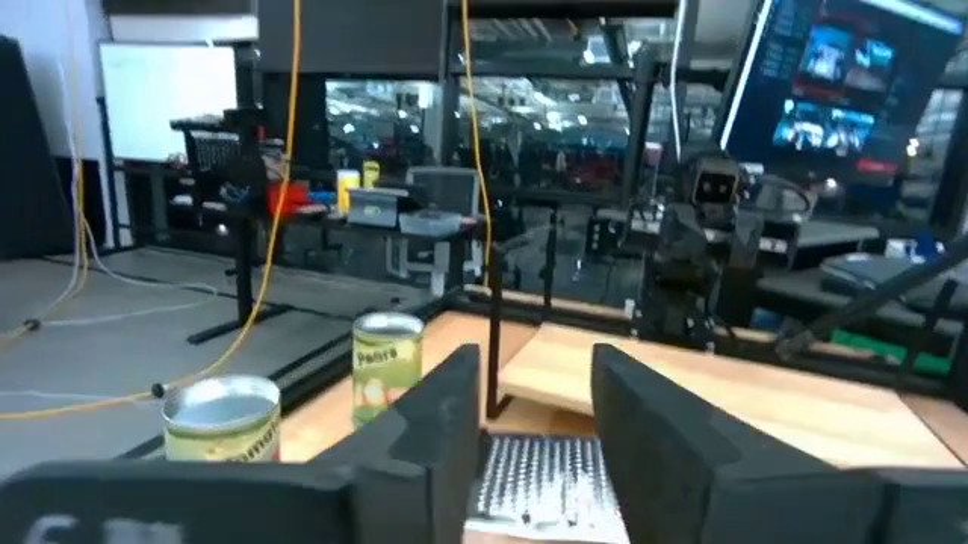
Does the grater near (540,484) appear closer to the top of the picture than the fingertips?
no
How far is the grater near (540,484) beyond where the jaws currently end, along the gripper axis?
roughly 15.3cm
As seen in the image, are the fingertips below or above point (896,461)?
above
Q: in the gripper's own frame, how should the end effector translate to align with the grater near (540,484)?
2.3cm right, 17.7cm down
